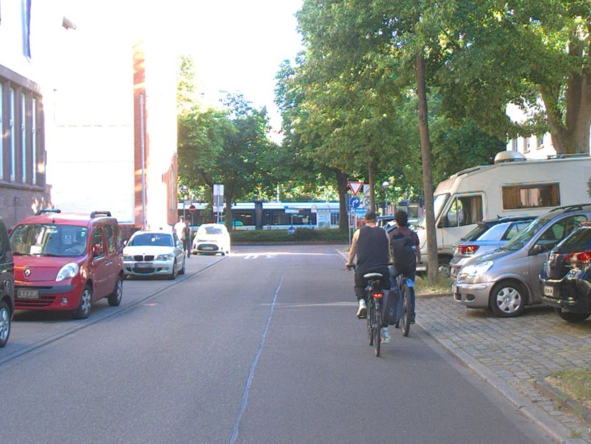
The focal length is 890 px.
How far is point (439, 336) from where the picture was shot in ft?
41.8

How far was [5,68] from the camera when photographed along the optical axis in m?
23.0

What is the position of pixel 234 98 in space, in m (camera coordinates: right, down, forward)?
(-4.57, -8.89, 67.40)

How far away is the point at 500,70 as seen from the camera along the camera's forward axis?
1817cm

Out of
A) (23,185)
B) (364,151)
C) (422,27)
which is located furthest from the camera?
(364,151)

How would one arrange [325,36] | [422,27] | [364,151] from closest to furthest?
1. [422,27]
2. [325,36]
3. [364,151]

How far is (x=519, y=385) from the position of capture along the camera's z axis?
8.69m

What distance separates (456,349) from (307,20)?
981 centimetres

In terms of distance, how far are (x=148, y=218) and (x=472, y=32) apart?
92.6 ft

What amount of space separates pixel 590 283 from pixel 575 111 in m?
19.6

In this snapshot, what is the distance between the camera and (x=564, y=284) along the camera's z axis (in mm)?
12088

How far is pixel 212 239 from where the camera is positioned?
145 feet

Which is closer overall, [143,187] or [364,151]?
[364,151]

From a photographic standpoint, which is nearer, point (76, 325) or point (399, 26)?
point (76, 325)

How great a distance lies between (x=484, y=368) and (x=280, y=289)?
12.8 metres

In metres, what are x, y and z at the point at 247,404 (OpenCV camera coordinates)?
(-0.42, 1.53, 7.89)

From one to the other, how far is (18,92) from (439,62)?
11.7 meters

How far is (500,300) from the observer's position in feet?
46.7

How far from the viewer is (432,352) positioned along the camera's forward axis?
11393 mm

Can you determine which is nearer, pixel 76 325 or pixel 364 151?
pixel 76 325

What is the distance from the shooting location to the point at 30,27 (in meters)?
24.9

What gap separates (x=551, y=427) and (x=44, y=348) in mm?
7951

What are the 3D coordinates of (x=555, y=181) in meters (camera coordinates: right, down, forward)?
(6.31, -0.94, 21.39)
